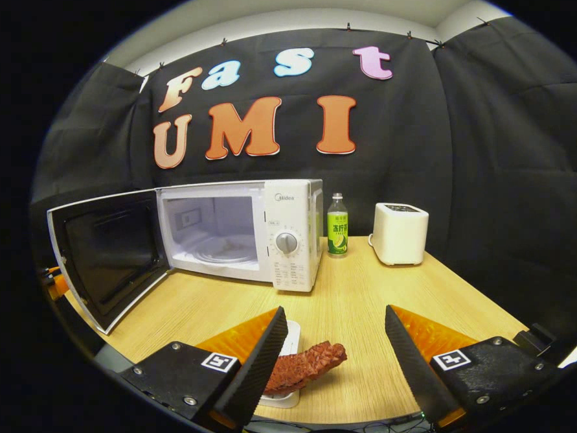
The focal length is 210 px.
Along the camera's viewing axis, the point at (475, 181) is 578 millimetres out.
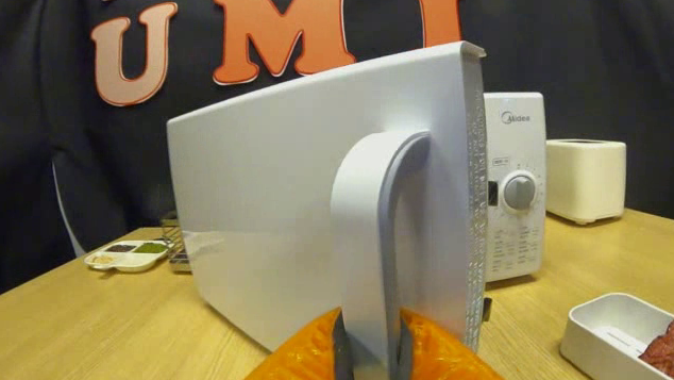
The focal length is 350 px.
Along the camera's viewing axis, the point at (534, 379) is 195 millimetres out.
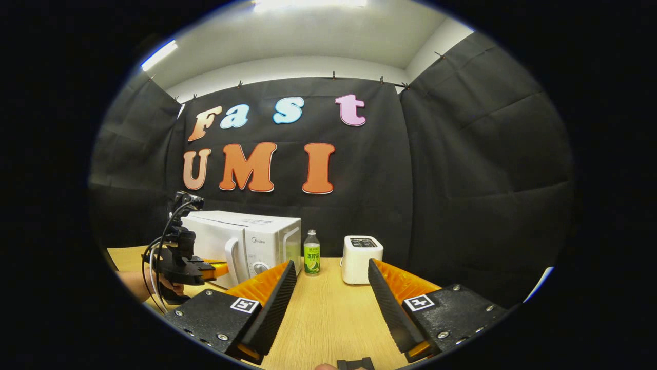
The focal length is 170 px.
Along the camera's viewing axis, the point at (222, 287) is 346 millimetres out.
